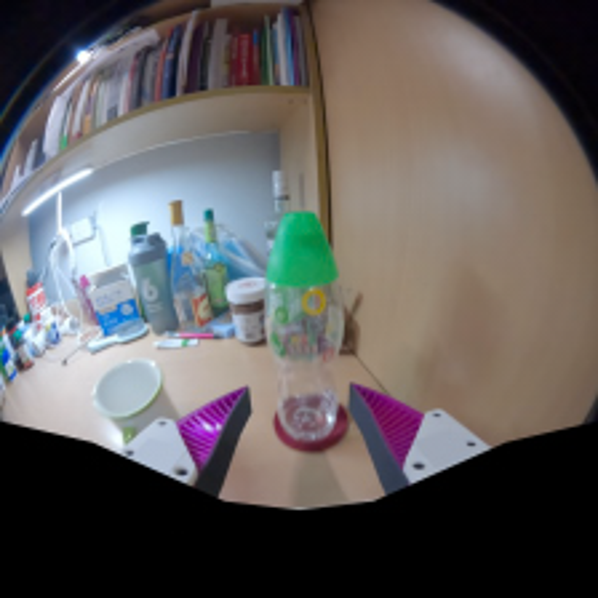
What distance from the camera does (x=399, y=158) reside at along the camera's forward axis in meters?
0.195

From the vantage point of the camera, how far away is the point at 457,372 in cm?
17.3

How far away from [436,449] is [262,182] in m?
0.745

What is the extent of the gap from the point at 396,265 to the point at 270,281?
0.154 m

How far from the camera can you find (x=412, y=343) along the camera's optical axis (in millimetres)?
238

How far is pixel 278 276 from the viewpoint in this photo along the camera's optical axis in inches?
6.36

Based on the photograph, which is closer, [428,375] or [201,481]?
[201,481]

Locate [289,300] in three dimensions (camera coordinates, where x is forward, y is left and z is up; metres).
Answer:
(0.161, 0.007, -0.002)

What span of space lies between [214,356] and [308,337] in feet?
0.930

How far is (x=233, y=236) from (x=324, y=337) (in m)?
0.378

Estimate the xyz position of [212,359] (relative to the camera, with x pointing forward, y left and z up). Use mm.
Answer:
(382, 153, -107)

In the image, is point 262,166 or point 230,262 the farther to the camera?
point 262,166

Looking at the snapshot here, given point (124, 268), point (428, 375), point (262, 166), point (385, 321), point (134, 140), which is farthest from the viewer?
point (262, 166)

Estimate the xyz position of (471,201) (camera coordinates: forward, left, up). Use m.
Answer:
(0.132, -0.134, 0.075)

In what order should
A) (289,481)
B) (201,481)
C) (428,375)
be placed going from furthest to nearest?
(428,375)
(289,481)
(201,481)

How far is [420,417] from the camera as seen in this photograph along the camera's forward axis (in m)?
0.095

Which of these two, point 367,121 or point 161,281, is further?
point 161,281

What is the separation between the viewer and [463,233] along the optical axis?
149 mm

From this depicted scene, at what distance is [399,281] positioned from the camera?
24.6cm

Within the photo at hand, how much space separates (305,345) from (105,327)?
0.550 metres

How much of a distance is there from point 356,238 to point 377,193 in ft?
0.272

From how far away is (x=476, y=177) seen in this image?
118 millimetres

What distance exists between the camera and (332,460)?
0.679ft
